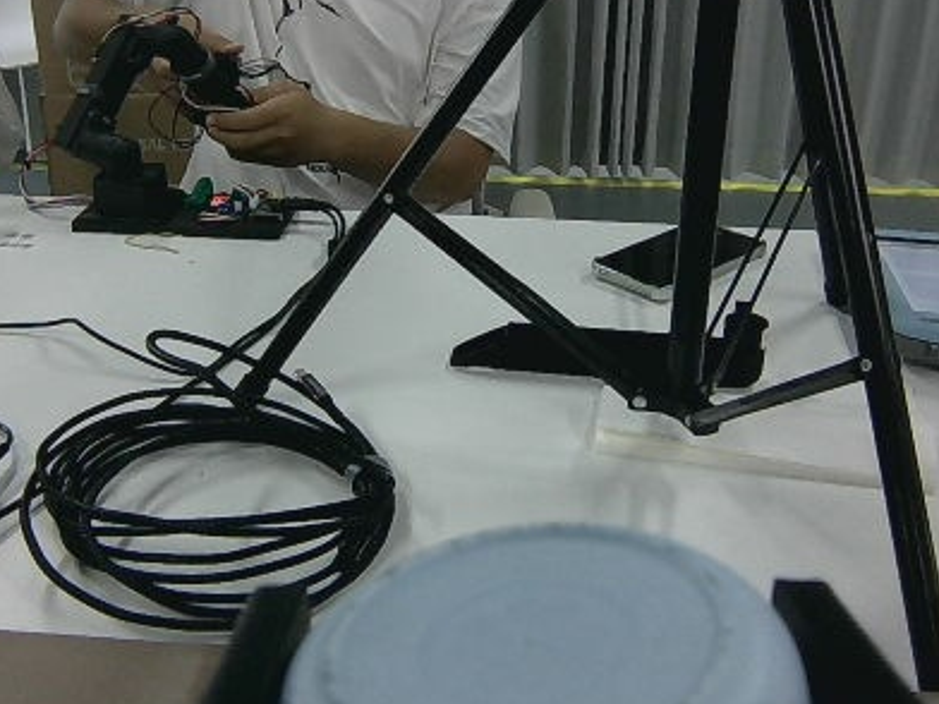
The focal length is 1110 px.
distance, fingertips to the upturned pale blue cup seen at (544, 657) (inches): 1.5
